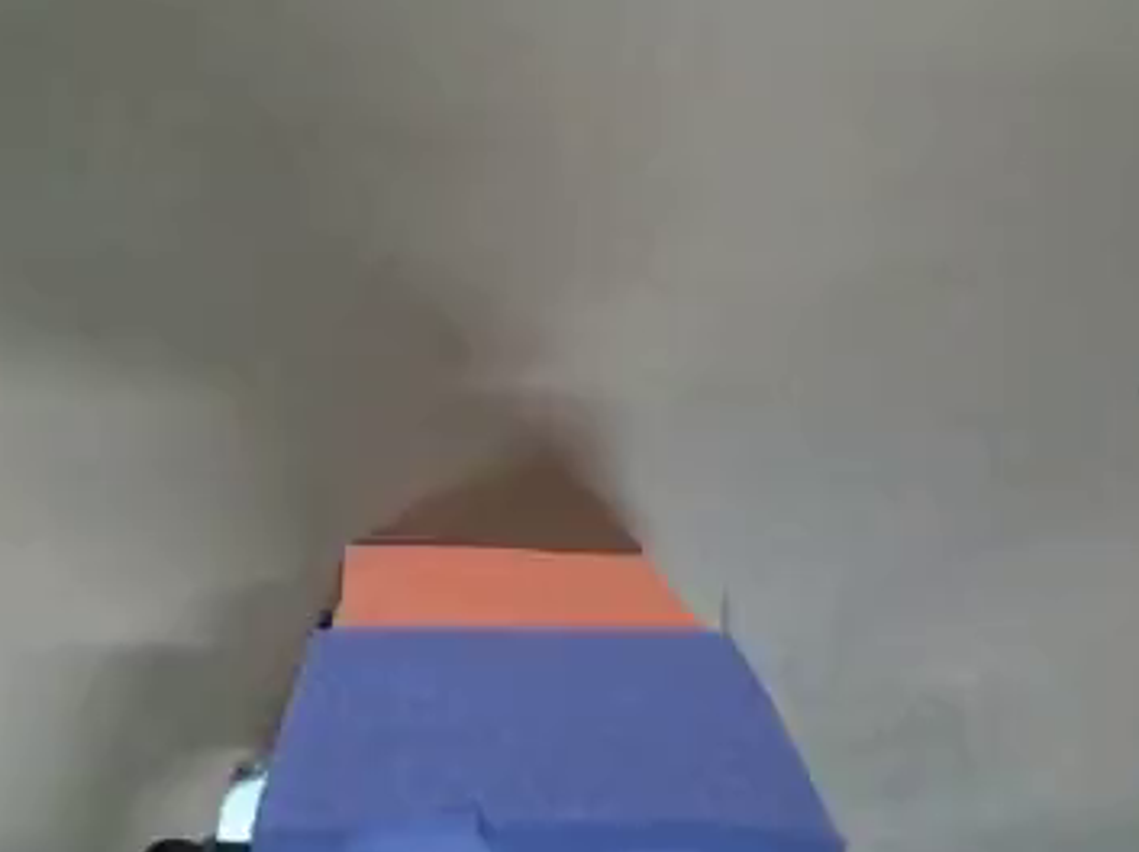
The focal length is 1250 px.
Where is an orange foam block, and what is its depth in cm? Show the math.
Location: (398, 585)
Opposite edges: (344, 583), (673, 590)
Size in the image = √((673 − 344)² + (590 − 583)²) = 329 px
Actual size ≈ 6.0 cm
Depth = focal length × actual size ÷ size in the image = 1250 × 6.0 ÷ 329 = 22.8 cm
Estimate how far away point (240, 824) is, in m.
0.221
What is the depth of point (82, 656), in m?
0.240
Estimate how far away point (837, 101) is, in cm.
24.2
